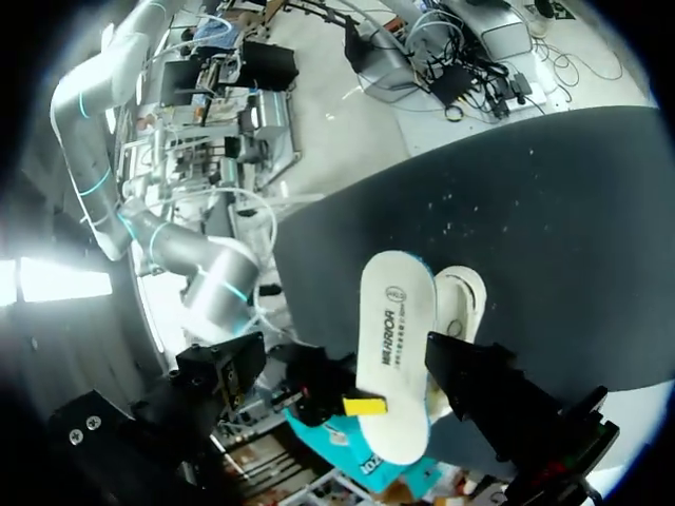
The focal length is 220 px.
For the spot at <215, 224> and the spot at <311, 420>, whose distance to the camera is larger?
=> the spot at <215, 224>
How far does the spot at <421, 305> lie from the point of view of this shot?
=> 14.1 cm
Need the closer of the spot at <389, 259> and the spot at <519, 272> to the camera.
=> the spot at <389, 259>
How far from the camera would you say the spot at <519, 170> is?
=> 17.7 cm
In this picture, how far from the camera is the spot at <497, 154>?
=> 19.1 cm
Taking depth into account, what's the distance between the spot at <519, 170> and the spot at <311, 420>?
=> 40.0 cm
